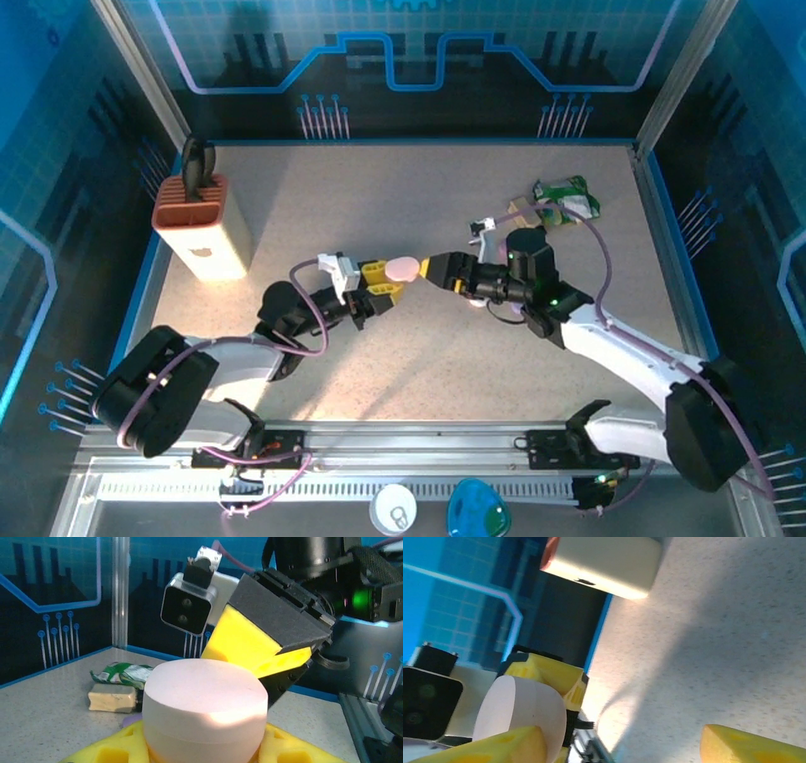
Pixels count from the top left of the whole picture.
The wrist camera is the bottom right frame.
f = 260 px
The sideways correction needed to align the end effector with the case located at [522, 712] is 37 millimeters left.
